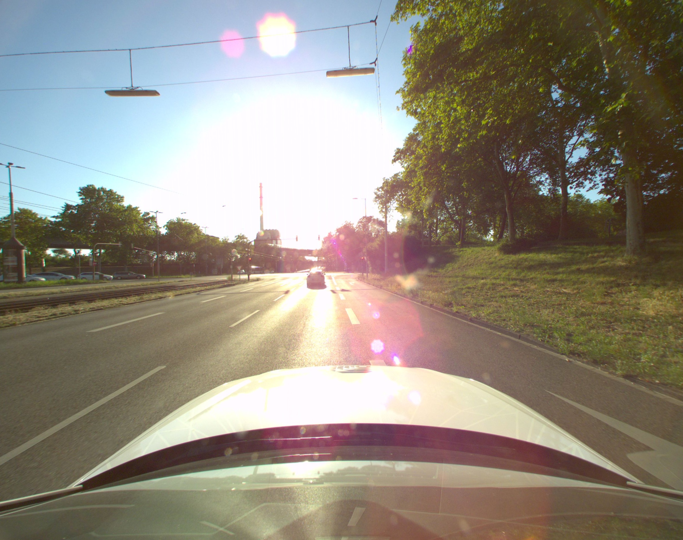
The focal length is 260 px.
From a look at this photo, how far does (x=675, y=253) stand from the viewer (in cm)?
915

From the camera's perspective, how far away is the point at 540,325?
6.17 m

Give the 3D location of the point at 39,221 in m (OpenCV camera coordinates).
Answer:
(-52.85, -7.90, 43.98)

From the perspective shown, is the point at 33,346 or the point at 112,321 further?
the point at 112,321

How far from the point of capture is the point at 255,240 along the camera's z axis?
34.6 m

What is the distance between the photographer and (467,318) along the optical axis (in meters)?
7.81

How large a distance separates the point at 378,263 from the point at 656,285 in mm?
32647

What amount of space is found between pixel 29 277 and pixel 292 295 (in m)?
43.1

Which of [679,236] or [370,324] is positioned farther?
[679,236]

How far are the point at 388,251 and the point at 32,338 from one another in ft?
116

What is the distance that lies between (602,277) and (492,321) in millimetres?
6037

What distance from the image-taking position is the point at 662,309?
19.4ft

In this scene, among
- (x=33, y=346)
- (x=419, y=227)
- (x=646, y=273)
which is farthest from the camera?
(x=419, y=227)

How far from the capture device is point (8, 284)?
26.5m

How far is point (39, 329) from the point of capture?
712 cm

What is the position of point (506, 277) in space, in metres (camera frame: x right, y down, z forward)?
(8.45, 0.47, 13.51)

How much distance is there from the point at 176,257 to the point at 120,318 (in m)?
84.9

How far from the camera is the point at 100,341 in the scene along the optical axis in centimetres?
569

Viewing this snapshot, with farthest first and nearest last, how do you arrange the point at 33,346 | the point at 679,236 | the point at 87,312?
the point at 679,236 → the point at 87,312 → the point at 33,346

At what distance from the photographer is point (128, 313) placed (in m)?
9.60

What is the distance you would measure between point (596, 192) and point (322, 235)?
107ft

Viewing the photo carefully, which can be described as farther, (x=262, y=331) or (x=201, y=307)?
(x=201, y=307)

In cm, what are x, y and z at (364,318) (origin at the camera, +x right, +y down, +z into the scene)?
(56, 154, 792)
